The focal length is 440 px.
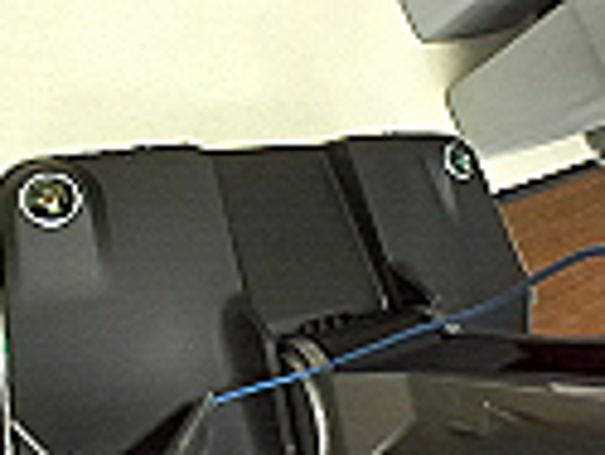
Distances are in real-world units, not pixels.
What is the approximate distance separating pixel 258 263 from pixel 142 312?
0.470ft

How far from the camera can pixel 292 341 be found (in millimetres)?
405

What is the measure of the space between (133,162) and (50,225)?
4.15 inches

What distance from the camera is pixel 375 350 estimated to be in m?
0.38

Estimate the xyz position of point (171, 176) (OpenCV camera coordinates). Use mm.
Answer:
(-143, -56, 471)

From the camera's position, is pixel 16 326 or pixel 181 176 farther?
pixel 181 176

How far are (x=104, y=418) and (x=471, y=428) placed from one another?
0.31m

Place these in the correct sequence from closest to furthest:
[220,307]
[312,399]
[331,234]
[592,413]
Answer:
[592,413] → [312,399] → [220,307] → [331,234]

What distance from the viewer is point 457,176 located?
644 mm

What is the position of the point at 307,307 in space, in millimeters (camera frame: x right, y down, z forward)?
(5, 92, 506)

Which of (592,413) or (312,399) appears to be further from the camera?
(312,399)

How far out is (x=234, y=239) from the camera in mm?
508

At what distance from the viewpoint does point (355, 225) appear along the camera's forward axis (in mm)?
577

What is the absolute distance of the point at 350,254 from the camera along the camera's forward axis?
1.842 ft

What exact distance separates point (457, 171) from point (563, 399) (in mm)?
478

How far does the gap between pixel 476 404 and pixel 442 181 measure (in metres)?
0.43

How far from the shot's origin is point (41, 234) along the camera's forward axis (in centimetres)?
40.0

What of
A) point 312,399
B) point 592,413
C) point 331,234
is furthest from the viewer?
point 331,234

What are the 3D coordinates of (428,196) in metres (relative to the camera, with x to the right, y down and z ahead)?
(0.171, -0.043, 0.611)

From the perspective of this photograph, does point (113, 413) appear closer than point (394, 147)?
Yes

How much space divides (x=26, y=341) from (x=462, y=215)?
54.5 centimetres

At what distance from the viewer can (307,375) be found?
353mm

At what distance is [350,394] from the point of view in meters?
0.34
